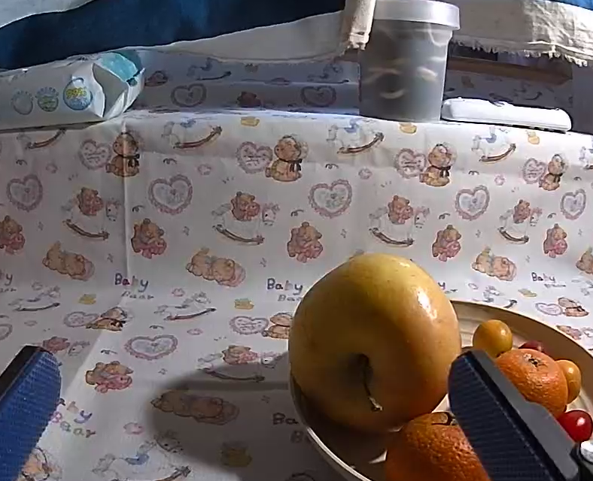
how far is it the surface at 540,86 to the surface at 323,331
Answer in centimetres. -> 50.9 centimetres.
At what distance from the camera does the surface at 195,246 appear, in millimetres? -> 384 millimetres.
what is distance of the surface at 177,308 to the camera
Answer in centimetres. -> 36.1 centimetres.
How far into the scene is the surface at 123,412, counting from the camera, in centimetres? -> 23.7 centimetres.
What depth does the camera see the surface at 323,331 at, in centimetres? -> 21.4 centimetres.
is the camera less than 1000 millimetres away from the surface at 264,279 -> Yep.
